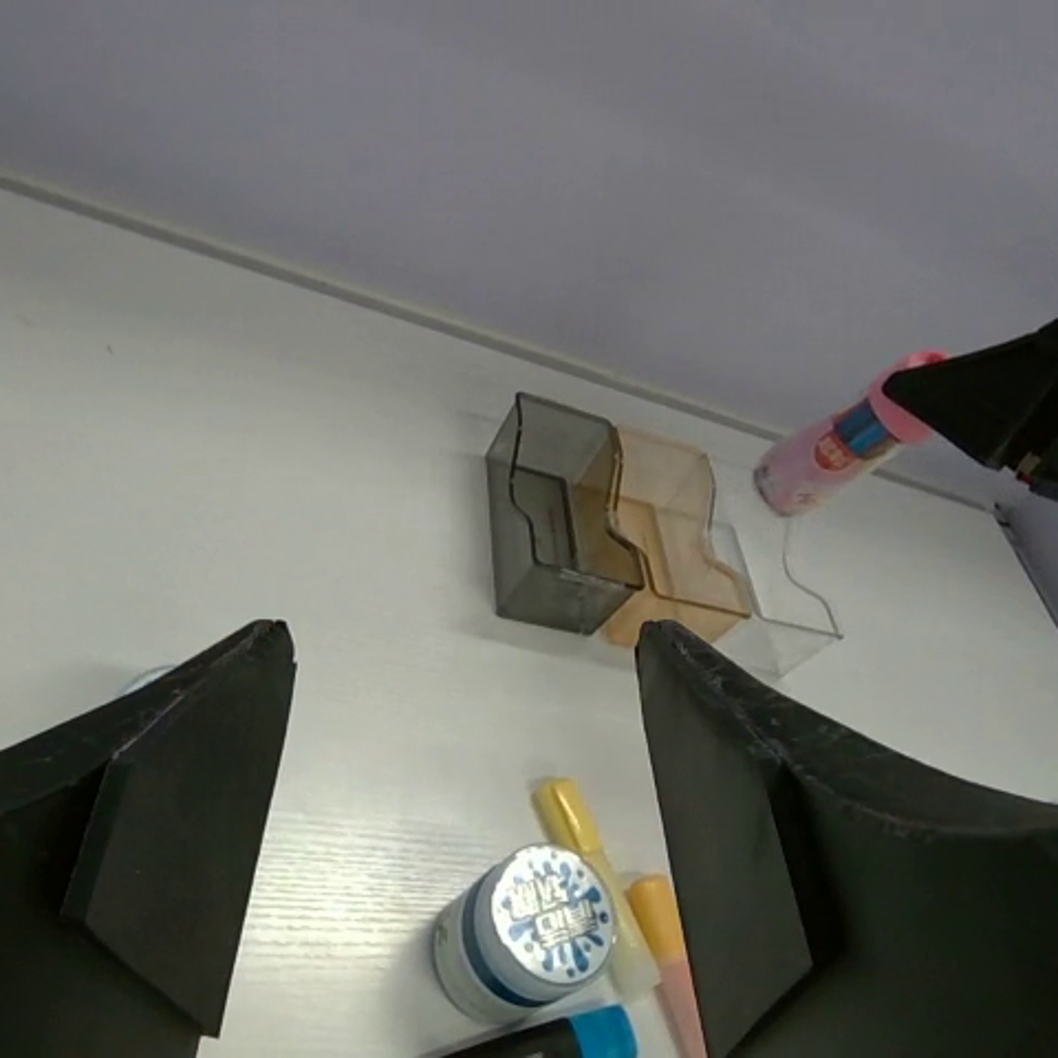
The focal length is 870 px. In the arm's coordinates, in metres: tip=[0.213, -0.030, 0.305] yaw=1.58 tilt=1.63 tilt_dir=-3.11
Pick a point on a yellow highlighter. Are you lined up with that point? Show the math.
Yellow highlighter: at (569, 825)
Spot straight below the gripper: (187, 1032)
Offset right in the image ≈ 0.179 m
Offset up in the image ≈ 0.117 m
Image right, in the arm's axes = (cos(yaw), sin(yaw)) = (cos(1.58), sin(1.58)) = (-0.009, 1.000)
Image up, in the arm's axes = (-sin(yaw), cos(yaw)) = (-1.000, -0.009)
Move = offset right × image right + offset up × image up = 0.179 × (-0.009, 1.000) + 0.117 × (-1.000, -0.009) = (-0.119, 0.178) m
Target = tip + move = (0.213, -0.030) + (-0.119, 0.178) = (0.094, 0.148) m
Distance to move = √((-0.119)² + 0.178²) = 0.214 m
Lined up (within 0.02 m)? 0.214 ≥ 0.02, so no
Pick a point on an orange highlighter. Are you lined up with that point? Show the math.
Orange highlighter: at (653, 898)
Spot straight below the gripper: (187, 1032)
Offset right in the image ≈ 0.227 m
Offset up in the image ≈ 0.083 m
Image right, in the arm's axes = (cos(yaw), sin(yaw)) = (cos(1.58), sin(1.58)) = (-0.009, 1.000)
Image up, in the arm's axes = (-sin(yaw), cos(yaw)) = (-1.000, -0.009)
Move = offset right × image right + offset up × image up = 0.227 × (-0.009, 1.000) + 0.083 × (-1.000, -0.009) = (-0.085, 0.226) m
Target = tip + move = (0.213, -0.030) + (-0.085, 0.226) = (0.128, 0.196) m
Distance to move = √((-0.085)² + 0.226²) = 0.241 m
Lined up (within 0.02 m)? 0.241 ≥ 0.02, so no
